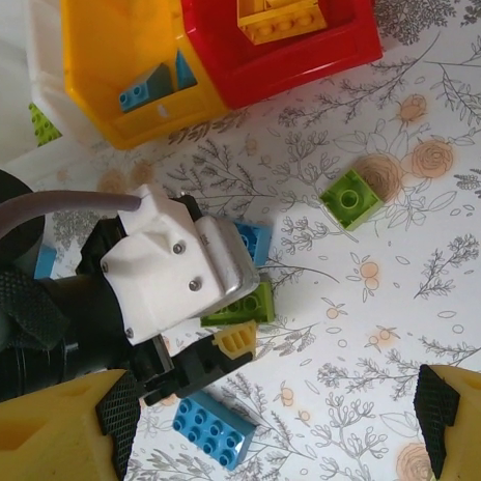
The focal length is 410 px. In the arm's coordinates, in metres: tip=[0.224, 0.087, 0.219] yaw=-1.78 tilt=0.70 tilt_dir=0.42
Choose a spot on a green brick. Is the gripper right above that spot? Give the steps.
Green brick: pixel (349, 200)
Where the gripper would land: (406, 310)
Offset right in the picture ≈ -0.032 m
Offset up in the picture ≈ 0.077 m
Picture right, in the arm's axes = (cos(yaw), sin(yaw)) = (cos(-1.78), sin(-1.78)) = (-0.208, -0.978)
Picture up, in the arm's axes = (-sin(yaw), cos(yaw)) = (0.978, -0.208)
Move = offset right × picture right + offset up × picture up = -0.032 × (-0.208, -0.978) + 0.077 × (0.978, -0.208) = (0.082, 0.015) m
Target = tip + move = (0.224, 0.087) + (0.082, 0.015) = (0.306, 0.102) m
Length of the move = √(0.082² + 0.015²) = 0.083 m
Lined up (within 0.02 m)? 0.083 ≥ 0.02, so no
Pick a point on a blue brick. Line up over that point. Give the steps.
Blue brick: pixel (219, 431)
Where the gripper would land: (406, 310)
Offset right in the picture ≈ -0.140 m
Offset up in the picture ≈ -0.093 m
Picture right, in the arm's axes = (cos(yaw), sin(yaw)) = (cos(-1.78), sin(-1.78)) = (-0.208, -0.978)
Picture up, in the arm's axes = (-sin(yaw), cos(yaw)) = (0.978, -0.208)
Move = offset right × picture right + offset up × picture up = -0.140 × (-0.208, -0.978) + (-0.093) × (0.978, -0.208) = (-0.062, 0.156) m
Target = tip + move = (0.224, 0.087) + (-0.062, 0.156) = (0.162, 0.243) m
Length of the move = √((-0.062)² + 0.156²) = 0.168 m
Lined up before the move (within 0.02 m)? 0.168 ≥ 0.02, so no
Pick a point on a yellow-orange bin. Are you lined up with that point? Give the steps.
Yellow-orange bin: pixel (121, 27)
Where the gripper would land: (406, 310)
Offset right in the picture ≈ -0.243 m
Offset up in the picture ≈ 0.264 m
Picture right, in the arm's axes = (cos(yaw), sin(yaw)) = (cos(-1.78), sin(-1.78)) = (-0.208, -0.978)
Picture up, in the arm's axes = (-sin(yaw), cos(yaw)) = (0.978, -0.208)
Move = offset right × picture right + offset up × picture up = -0.243 × (-0.208, -0.978) + 0.264 × (0.978, -0.208) = (0.309, 0.183) m
Target = tip + move = (0.224, 0.087) + (0.309, 0.183) = (0.533, 0.270) m
Length of the move = √(0.309² + 0.183²) = 0.359 m
Lined up (within 0.02 m)? 0.359 ≥ 0.02, so no
